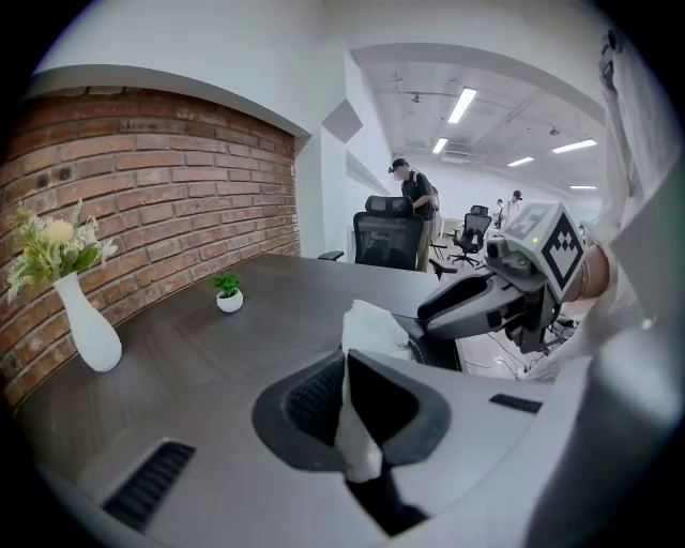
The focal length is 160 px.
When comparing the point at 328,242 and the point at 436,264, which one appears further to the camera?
the point at 328,242

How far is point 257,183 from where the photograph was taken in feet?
2.20

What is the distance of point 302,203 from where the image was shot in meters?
0.97

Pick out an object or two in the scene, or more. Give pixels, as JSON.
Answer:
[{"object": "white tissue", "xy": [368, 321]}]

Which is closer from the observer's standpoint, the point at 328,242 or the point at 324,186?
the point at 324,186

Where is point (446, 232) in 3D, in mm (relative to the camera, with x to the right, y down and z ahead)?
(3124, -1251, 4262)

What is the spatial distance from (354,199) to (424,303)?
229.7 cm

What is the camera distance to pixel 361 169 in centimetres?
189.0

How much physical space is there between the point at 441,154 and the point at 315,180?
5.46 meters

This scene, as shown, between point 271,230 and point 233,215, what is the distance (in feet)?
0.80

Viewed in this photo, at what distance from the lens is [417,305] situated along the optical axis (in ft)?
1.26

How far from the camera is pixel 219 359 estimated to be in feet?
0.73

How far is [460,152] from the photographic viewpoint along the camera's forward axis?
3.56 meters

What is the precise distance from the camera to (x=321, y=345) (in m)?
0.27

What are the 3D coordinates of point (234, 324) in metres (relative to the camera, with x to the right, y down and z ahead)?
(-0.233, 0.109, 0.304)

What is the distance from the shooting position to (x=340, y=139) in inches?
38.73

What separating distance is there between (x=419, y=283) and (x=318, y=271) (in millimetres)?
347

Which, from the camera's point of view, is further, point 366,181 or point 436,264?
point 366,181
